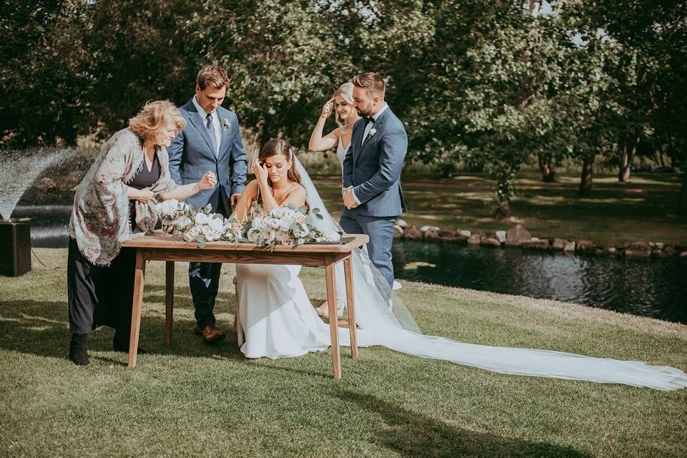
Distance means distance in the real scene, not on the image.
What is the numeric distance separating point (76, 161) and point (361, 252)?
82.7 ft

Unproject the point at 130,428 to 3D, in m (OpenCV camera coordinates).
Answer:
(-1.21, 1.13, 3.67)

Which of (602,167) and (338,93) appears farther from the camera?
(602,167)

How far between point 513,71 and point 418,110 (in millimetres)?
2518

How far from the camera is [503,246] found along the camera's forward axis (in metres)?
16.1

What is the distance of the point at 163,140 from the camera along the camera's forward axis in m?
4.66

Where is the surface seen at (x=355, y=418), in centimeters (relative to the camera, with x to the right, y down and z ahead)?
(7, 114, 388)

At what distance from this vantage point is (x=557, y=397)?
4.35 meters

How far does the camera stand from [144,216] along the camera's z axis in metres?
4.93

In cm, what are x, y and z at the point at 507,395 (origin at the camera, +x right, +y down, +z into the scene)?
(110, 112, 435)

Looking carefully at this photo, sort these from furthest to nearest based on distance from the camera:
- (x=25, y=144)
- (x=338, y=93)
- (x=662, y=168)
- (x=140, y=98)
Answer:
(x=662, y=168), (x=25, y=144), (x=140, y=98), (x=338, y=93)

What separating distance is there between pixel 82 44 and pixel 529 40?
13.6m

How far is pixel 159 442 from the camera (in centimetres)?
350

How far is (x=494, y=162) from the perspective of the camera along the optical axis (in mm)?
17000

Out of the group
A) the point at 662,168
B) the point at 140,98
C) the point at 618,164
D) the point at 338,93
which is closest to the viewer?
the point at 338,93

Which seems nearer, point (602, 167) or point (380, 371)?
point (380, 371)

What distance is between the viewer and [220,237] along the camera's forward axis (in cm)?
457

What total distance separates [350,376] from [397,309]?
1369 millimetres

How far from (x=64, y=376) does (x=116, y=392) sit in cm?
55

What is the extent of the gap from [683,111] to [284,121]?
1139 centimetres

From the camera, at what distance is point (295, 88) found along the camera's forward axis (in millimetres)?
14914

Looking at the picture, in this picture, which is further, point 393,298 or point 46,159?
point 46,159

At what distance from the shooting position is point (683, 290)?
11430 mm
